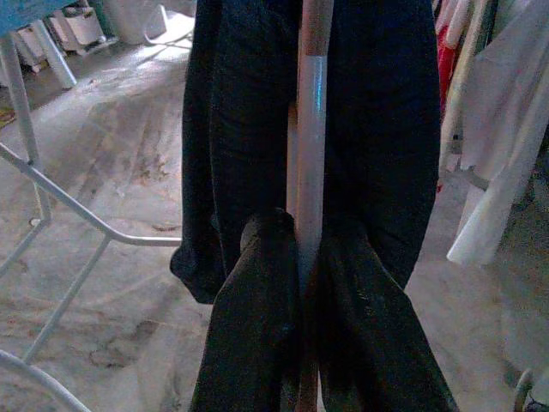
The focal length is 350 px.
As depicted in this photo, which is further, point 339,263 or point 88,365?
point 88,365

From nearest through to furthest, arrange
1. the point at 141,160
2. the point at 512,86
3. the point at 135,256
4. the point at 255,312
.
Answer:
the point at 255,312, the point at 512,86, the point at 135,256, the point at 141,160

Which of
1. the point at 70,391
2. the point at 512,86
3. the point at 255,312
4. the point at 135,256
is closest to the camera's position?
the point at 255,312

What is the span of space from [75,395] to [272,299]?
2.952 ft

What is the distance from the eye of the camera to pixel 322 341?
0.236 feet

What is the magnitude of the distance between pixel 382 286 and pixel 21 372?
31.83 inches

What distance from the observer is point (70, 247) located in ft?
3.37

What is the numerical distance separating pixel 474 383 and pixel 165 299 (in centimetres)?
71.8

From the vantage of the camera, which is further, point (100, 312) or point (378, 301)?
point (100, 312)

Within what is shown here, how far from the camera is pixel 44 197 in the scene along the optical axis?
868mm

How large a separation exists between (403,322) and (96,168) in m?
1.42

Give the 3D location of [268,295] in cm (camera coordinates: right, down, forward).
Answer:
(-0.2, 1.6, 6.1)

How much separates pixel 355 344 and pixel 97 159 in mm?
1475

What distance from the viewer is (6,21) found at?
298 millimetres

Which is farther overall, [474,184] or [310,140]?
[474,184]

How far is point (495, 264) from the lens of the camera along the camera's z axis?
2.920 feet

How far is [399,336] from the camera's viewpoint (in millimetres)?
57

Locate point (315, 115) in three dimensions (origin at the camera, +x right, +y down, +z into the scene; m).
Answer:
(0.008, -0.019, 0.075)

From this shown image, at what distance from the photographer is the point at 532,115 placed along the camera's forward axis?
0.58 meters

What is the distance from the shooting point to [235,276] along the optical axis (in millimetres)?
68

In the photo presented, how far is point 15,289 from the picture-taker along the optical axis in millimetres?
939

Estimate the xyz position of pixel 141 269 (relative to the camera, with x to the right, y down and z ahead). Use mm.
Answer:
(-375, 176, 951)
